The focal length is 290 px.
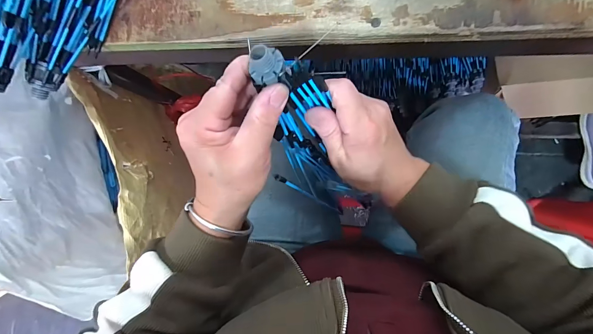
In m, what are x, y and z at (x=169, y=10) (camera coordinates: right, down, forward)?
(-0.123, -0.152, 0.284)

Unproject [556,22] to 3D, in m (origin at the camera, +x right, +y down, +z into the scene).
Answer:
(0.210, -0.117, 0.237)

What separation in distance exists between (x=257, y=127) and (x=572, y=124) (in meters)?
0.975

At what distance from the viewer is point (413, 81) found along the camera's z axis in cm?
71.3

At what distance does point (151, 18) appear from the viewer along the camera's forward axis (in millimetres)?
287

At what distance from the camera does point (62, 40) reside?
27.1cm

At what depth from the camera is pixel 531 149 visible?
94.9cm

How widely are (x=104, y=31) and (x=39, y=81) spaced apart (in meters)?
0.077

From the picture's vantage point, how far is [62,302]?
415 mm

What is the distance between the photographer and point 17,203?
49.9cm

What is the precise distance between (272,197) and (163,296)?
0.192 m

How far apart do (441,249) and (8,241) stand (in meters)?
0.614

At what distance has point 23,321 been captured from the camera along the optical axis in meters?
1.362

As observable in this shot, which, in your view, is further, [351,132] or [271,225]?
[271,225]

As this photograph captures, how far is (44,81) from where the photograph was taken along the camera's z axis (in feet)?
0.902

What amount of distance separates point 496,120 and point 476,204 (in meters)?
0.181

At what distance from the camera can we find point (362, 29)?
258 millimetres

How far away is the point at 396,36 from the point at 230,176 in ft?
0.619

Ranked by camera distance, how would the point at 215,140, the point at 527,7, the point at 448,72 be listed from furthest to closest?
the point at 448,72
the point at 527,7
the point at 215,140

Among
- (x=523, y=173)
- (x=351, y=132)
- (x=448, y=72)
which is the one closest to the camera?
(x=351, y=132)

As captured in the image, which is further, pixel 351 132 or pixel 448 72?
pixel 448 72

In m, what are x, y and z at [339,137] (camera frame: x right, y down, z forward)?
(0.033, -0.023, 0.225)

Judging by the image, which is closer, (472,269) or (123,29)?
(472,269)
